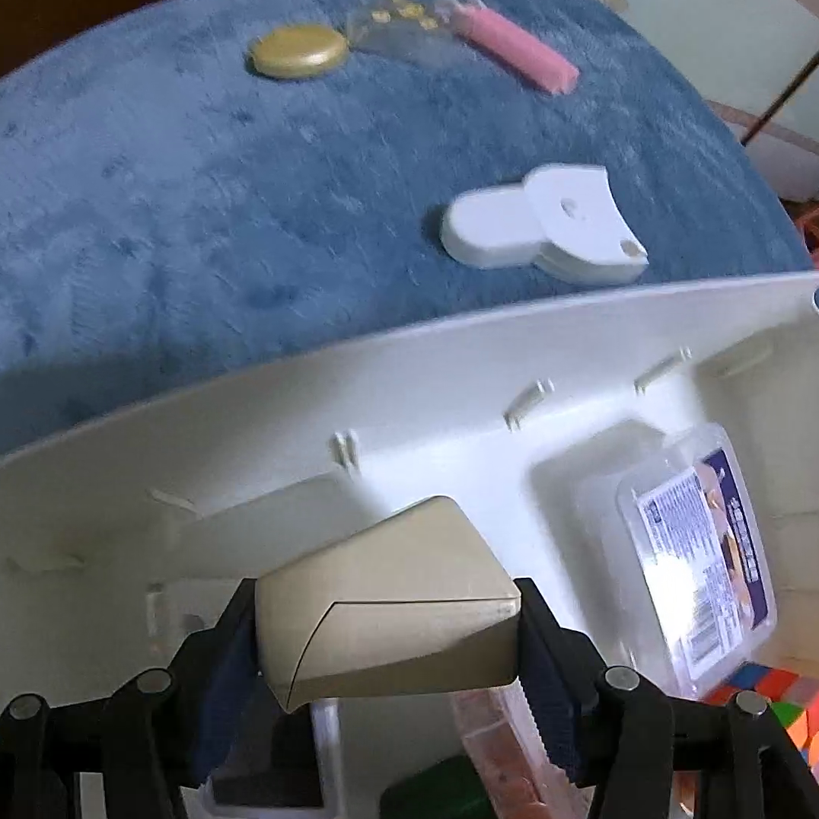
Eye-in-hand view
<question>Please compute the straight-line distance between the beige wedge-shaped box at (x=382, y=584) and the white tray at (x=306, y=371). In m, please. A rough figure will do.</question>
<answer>Estimated: 0.05 m.</answer>
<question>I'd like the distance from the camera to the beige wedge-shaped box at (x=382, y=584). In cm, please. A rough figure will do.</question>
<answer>Close to 10 cm.</answer>
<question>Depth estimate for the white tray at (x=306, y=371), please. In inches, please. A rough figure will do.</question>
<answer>It's about 3 in away.</answer>
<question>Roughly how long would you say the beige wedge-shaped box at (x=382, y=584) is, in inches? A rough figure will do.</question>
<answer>It comes to about 2 in.</answer>
